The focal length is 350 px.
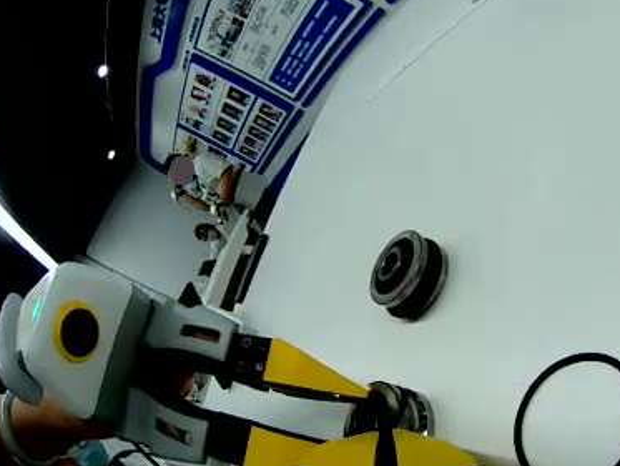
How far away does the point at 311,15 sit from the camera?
2049 millimetres

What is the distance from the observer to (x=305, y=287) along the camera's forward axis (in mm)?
356

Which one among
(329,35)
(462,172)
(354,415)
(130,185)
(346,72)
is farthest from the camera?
(130,185)

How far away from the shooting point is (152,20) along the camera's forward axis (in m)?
2.353

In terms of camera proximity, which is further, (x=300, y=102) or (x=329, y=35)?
(x=300, y=102)

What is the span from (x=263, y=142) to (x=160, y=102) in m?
1.213

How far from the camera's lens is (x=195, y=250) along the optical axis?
4.334 meters

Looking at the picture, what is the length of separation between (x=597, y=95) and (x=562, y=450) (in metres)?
0.147

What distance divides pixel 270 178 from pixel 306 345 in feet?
11.933

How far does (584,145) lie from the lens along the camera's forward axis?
0.109 m

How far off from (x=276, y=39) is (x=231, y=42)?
386 millimetres

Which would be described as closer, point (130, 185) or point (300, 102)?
point (300, 102)

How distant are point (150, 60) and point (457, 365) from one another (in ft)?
11.468

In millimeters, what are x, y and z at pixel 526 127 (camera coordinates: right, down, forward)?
(108, -58, 151)

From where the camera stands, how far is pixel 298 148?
3276 millimetres

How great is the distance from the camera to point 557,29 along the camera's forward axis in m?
0.158

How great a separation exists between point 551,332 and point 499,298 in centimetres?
3.1

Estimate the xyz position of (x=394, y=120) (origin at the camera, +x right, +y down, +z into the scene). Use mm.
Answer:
(86, -121, 355)

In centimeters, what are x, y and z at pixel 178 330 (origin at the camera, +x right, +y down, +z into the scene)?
(-7.1, 4.8, 17.1)

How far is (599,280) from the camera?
82mm

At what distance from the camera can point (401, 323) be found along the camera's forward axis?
0.175 meters

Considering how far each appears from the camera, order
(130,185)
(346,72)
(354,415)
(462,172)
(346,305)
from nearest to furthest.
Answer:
(354,415)
(462,172)
(346,305)
(346,72)
(130,185)

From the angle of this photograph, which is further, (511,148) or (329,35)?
(329,35)
